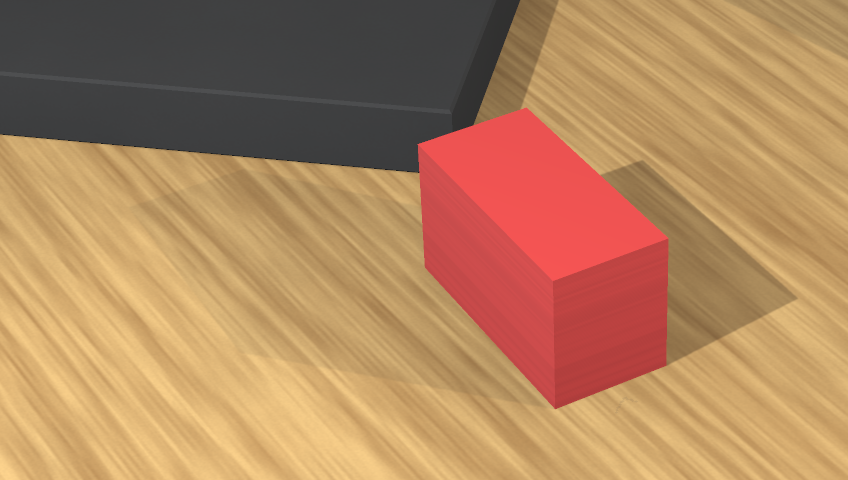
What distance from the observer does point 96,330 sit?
0.571 meters

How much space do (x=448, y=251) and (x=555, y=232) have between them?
43 mm

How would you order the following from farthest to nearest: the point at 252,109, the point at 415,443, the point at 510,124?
the point at 252,109
the point at 510,124
the point at 415,443

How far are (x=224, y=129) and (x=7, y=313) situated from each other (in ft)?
0.269

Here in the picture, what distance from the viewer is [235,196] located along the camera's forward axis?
2.013ft

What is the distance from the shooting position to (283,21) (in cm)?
64.3

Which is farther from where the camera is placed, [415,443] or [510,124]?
[510,124]

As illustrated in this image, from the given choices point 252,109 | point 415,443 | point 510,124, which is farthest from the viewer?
point 252,109

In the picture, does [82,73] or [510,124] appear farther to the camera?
[82,73]

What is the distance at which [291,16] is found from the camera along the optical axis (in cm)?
64.5

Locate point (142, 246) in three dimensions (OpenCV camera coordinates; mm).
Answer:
(-71, 2, 598)

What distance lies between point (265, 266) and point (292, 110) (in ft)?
0.158

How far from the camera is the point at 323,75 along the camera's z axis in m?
0.620

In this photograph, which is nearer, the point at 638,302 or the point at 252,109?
the point at 638,302

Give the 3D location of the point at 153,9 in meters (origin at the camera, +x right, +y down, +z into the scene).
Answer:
(-0.075, -0.064, 0.652)

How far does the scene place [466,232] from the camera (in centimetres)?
55.3

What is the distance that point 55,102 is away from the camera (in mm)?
630

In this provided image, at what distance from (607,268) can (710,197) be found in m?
0.088

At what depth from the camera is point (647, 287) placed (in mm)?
533

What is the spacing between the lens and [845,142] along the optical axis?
0.621 meters

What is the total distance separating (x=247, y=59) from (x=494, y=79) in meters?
0.071

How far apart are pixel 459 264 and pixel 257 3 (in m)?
0.126

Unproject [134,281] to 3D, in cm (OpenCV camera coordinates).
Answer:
(-7.2, 1.0, 58.6)
